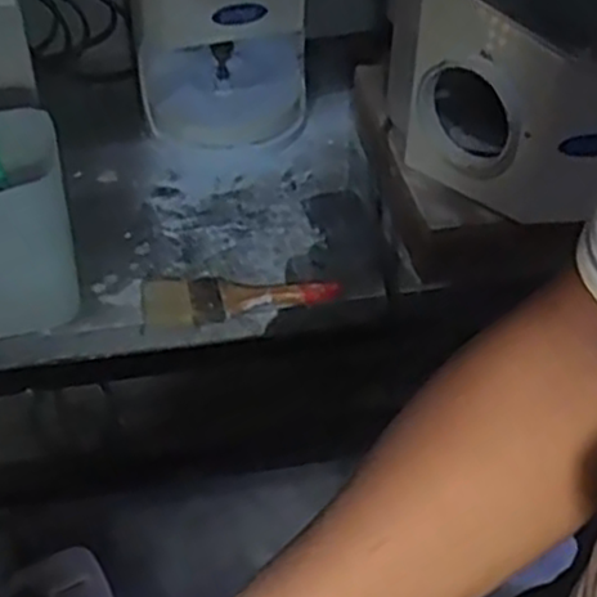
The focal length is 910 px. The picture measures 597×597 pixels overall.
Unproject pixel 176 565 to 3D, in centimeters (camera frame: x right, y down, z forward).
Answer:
(-19.8, 43.5, 147.5)

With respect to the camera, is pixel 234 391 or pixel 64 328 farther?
pixel 234 391

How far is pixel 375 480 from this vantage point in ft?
1.427

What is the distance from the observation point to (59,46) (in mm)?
1253

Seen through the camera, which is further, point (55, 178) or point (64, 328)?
point (64, 328)

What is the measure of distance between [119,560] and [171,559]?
3.38 inches

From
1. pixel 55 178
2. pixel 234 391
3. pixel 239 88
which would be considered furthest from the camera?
pixel 234 391

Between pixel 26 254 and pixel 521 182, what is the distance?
46.5cm

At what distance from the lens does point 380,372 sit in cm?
147.9

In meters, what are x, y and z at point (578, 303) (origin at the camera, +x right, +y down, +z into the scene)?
(0.129, 0.002, 0.418)

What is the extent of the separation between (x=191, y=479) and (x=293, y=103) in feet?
2.091

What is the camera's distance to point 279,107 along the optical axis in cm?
114.1

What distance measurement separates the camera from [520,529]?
426 millimetres

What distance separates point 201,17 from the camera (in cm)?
100.8

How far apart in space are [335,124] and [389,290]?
1.000ft

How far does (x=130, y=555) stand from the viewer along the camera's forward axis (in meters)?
1.452

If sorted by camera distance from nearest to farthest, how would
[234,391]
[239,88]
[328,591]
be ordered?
1. [328,591]
2. [239,88]
3. [234,391]

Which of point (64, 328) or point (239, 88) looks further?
point (239, 88)

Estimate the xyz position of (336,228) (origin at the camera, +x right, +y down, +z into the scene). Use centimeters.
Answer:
(4.3, -7.9, 102.3)

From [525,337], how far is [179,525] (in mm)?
1154

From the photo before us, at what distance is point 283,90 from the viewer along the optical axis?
3.778ft

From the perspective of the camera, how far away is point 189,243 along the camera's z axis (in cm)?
99.1

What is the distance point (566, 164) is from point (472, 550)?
0.514m
